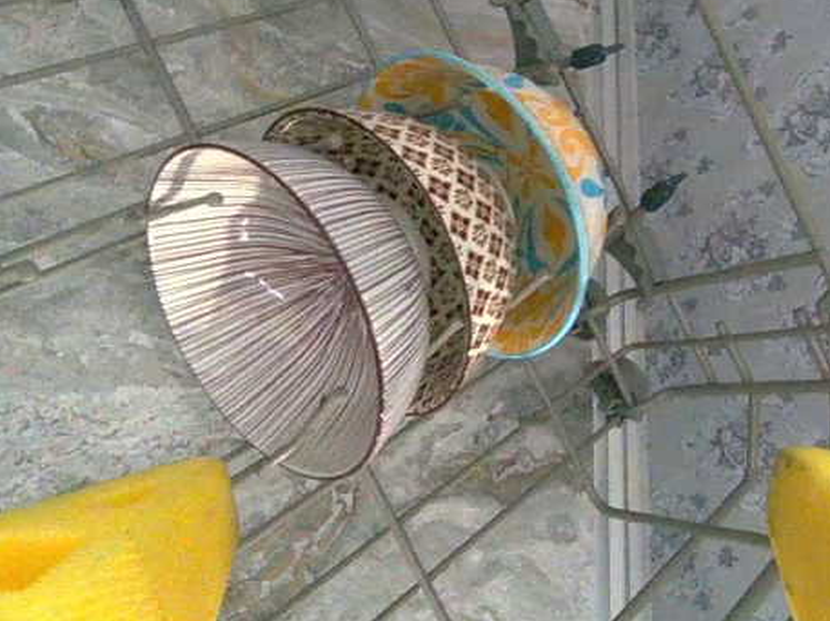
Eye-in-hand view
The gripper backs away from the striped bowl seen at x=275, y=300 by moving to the right.
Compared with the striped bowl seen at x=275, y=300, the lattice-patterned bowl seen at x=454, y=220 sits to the right in the photo.
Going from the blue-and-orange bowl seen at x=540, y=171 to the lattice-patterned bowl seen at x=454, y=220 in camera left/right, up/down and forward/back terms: 3 centimeters to the left, 2 centimeters down and 3 centimeters back.
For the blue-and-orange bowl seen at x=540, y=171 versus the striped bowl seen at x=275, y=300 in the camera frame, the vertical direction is up.
